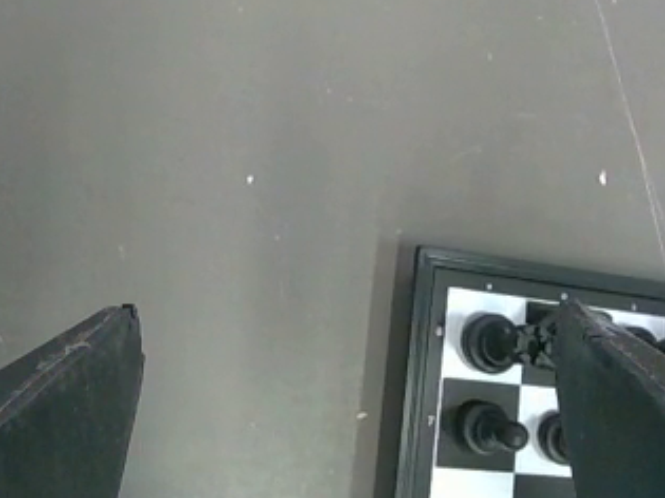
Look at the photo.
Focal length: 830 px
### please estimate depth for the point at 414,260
The camera sees the point at 414,260 at a depth of 0.353 m.

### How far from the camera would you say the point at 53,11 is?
The camera sees the point at 53,11 at a depth of 0.317 m.

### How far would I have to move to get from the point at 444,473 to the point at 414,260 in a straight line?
The straight-line distance between the point at 444,473 and the point at 414,260 is 0.088 m.

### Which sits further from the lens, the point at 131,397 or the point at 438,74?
Of the point at 438,74 and the point at 131,397, the one sitting further away is the point at 438,74.

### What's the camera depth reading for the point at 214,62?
As far as I can tell, the point at 214,62 is 0.335 m from the camera.

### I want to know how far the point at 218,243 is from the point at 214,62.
distance from the point at 218,243 to the point at 214,62 is roughly 0.074 m

